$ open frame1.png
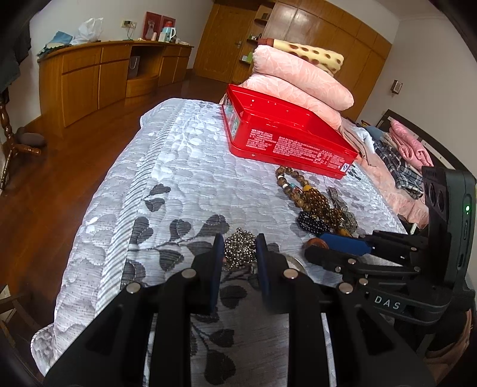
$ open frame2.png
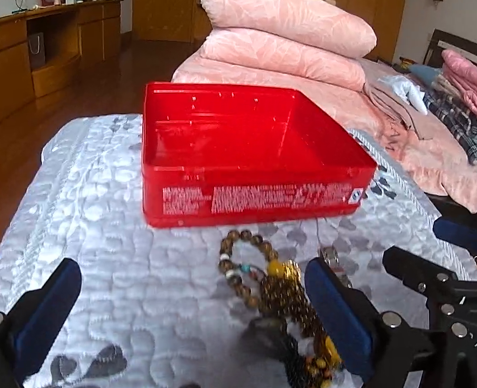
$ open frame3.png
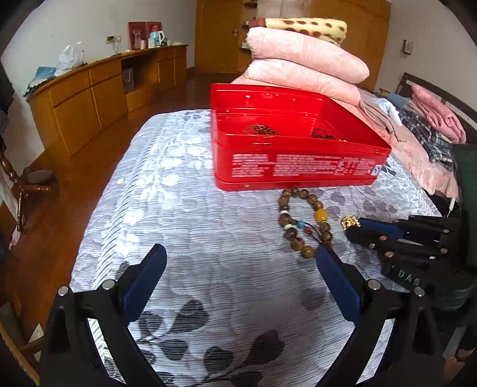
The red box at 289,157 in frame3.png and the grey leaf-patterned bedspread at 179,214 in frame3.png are 12 cm apart.
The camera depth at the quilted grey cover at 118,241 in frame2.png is 23 cm.
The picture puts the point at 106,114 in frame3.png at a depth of 117 cm.
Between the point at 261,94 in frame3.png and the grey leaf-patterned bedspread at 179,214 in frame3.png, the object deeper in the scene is the point at 261,94 in frame3.png.
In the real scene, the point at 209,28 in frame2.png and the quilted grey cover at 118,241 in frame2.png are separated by 381 cm, point to point.
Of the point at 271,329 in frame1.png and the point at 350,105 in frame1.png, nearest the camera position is the point at 271,329 in frame1.png.
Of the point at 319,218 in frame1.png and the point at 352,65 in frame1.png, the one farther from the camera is the point at 352,65 in frame1.png.
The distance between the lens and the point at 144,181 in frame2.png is 22 cm.
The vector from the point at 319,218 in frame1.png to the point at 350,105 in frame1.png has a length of 102 cm.
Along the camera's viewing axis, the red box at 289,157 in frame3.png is 18 cm out.
